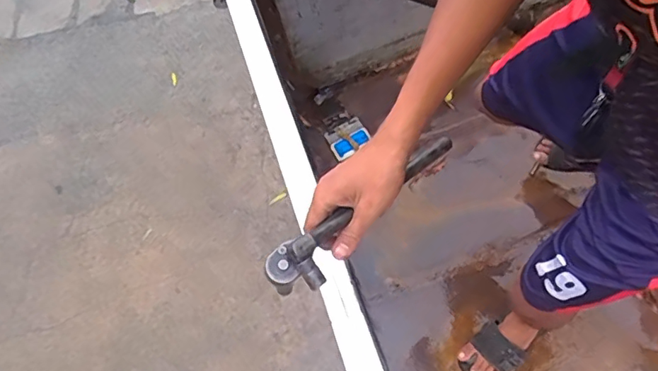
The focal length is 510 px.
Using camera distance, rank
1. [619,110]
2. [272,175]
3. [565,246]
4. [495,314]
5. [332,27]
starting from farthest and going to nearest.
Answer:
[272,175], [332,27], [495,314], [565,246], [619,110]

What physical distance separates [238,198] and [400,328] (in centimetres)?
175.1

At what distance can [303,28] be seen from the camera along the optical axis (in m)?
1.417

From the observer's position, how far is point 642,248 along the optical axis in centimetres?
58.4

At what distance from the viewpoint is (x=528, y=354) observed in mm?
1216

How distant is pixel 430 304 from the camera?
1.318 meters

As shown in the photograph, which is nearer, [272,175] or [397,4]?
[397,4]

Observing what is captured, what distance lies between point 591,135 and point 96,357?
262.6 centimetres

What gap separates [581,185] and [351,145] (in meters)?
0.635

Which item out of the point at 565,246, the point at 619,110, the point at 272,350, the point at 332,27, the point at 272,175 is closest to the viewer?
the point at 619,110

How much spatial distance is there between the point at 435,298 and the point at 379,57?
75.7cm

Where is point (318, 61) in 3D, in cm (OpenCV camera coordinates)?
(-3.1, -37.1, 154.1)

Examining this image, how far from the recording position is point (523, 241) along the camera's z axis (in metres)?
1.346

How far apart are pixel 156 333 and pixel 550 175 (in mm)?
2059

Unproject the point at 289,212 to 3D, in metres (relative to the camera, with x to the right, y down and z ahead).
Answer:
(-0.218, 0.149, 2.804)

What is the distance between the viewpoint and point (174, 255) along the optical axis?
2.775m

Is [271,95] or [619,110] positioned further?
[271,95]

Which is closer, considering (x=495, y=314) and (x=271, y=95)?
(x=271, y=95)

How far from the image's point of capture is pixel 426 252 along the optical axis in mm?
1394

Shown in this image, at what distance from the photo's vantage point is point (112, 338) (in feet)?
8.595

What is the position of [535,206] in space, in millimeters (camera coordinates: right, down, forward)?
(562, 57, 1394)

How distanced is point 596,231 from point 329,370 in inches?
76.23

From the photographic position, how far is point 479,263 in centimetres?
134.2
